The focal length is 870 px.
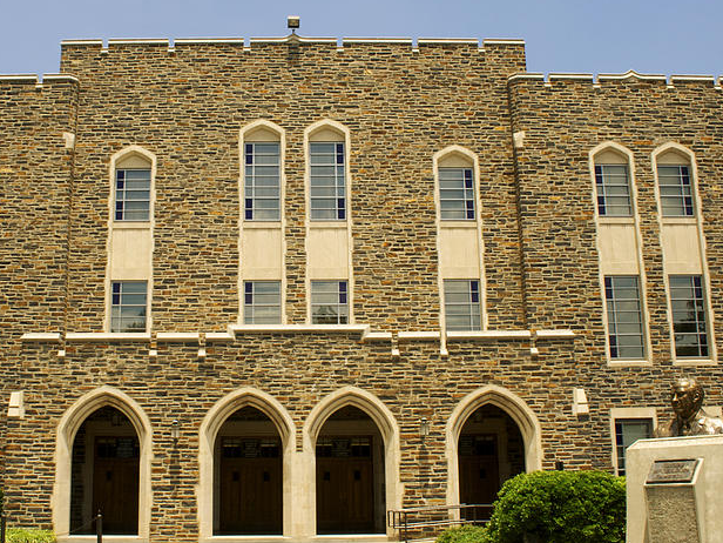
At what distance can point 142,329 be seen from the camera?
2397 centimetres

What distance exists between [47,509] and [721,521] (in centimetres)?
1564

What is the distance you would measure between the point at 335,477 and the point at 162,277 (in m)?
7.53

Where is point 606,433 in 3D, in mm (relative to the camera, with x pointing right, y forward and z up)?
(6506, 23859, -4310)

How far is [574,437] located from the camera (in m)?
22.0

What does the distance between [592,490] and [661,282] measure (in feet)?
46.0

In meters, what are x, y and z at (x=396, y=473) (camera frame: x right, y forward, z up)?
(0.83, 21.30, -4.89)

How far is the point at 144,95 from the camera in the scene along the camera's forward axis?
25.3 meters

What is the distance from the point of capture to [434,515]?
21.2 meters

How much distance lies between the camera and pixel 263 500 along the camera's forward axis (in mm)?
24674

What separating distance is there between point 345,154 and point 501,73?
17.6 feet

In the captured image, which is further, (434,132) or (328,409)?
(434,132)

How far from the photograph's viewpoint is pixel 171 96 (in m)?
25.4

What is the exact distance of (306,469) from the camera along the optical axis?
2126 centimetres

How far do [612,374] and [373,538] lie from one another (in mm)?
8072

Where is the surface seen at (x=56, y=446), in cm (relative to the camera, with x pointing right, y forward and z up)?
(-739, 2069, -423)

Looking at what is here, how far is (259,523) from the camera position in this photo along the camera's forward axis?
970 inches

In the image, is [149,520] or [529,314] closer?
[149,520]

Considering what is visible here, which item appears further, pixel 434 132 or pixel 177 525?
pixel 434 132

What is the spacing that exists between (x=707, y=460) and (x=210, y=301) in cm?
1587

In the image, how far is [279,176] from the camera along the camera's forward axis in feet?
83.0
